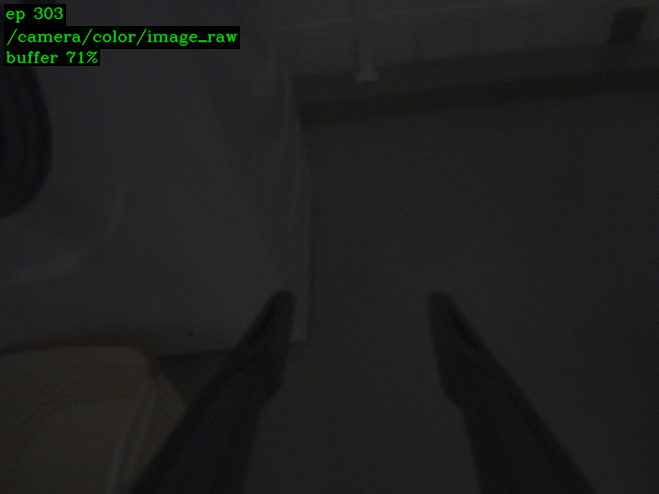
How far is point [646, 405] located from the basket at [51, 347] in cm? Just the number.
71.3
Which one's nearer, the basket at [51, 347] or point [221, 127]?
point [221, 127]
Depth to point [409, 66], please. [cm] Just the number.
100.2
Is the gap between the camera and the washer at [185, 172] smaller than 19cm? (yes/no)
No
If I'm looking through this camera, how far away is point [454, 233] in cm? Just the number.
60.4
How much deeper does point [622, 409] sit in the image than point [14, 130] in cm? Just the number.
10.6
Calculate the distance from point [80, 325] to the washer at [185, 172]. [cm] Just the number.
29.8
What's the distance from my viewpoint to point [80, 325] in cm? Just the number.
43.1
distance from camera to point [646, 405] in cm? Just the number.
36.7
